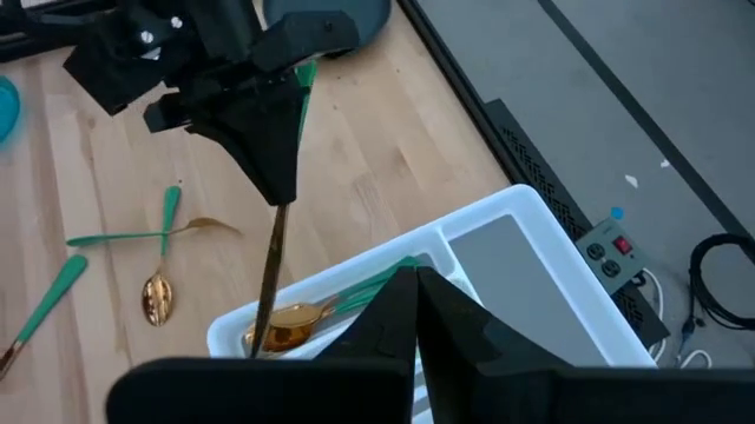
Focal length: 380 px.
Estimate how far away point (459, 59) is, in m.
1.71
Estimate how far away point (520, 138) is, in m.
0.86
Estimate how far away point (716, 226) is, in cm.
144.1
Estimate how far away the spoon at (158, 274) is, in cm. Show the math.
Physical size ≈ 16.2 cm
Edge pixels: (155, 325), (165, 191)
Size in pixels = √((165 - 155)² + (325 - 191)²) = 134 px
Depth = focal length × physical size / size in pixels = 380 × 16.2 / 134 = 45.9 cm
